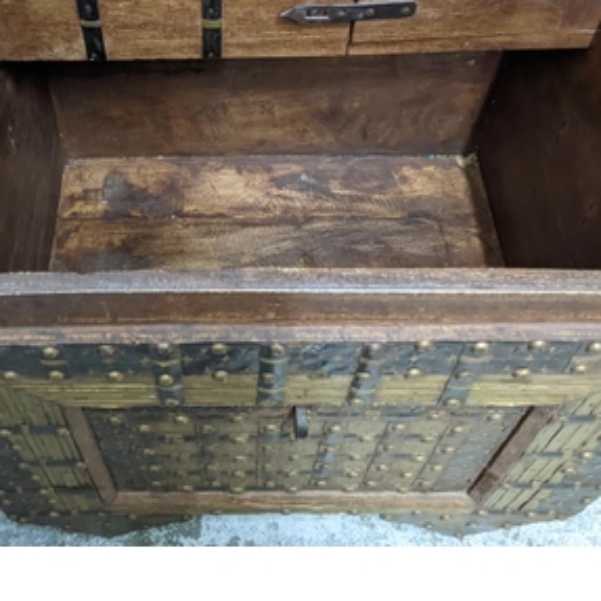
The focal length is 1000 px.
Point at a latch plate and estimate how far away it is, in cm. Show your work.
Position in the image: (352, 11)
Edge pixels: (283, 15), (415, 9)
Span in the image = sqrt((415 - 283)^2 + (15 - 9)^2) = 132 px
Physical span: about 12.4 cm
Depth = focal length * physical span / span in the image = 1000 * 12.4 / 132 = 93.9 cm
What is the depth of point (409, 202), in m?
1.168
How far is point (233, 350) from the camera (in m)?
0.756
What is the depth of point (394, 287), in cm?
71.6
